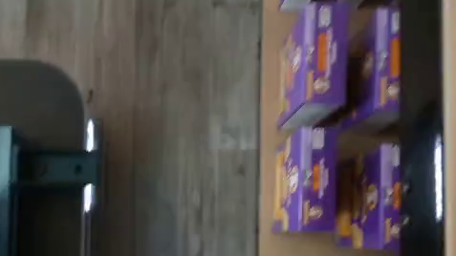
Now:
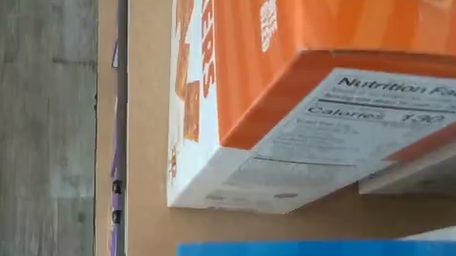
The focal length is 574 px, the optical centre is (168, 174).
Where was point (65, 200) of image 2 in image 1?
[225, 152]
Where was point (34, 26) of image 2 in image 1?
out of view
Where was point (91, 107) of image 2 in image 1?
[251, 55]
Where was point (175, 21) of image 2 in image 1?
out of view
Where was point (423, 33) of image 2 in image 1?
out of view
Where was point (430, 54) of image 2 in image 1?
out of view
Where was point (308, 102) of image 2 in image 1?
out of view
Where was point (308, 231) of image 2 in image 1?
out of view
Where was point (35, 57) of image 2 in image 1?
[195, 2]
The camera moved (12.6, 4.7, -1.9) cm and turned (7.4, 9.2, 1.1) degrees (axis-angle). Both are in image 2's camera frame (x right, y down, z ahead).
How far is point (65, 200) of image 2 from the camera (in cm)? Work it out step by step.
In image 1: (225, 152)
Lens distortion: small
Corrected for the turn = (225, 152) rotated by (-7.4, -9.2, -1.1) degrees = (133, 226)
Parallax in x = 133 - 65 = 68 px
Pixels from centre = 133 - 168 = -35 px
Depth = (focal length * move right - pixels from centre * move ahead) / parallax = (574 * 12.6 - (-35) * (-1.9)) / 68 = (7232.4 - 66.5) / 68 = 7165.9 / 68 = 105.4 cm
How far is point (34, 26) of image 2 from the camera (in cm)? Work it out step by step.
In image 1: out of view, so can't triangulate
Estimated depth: about 112.0 cm
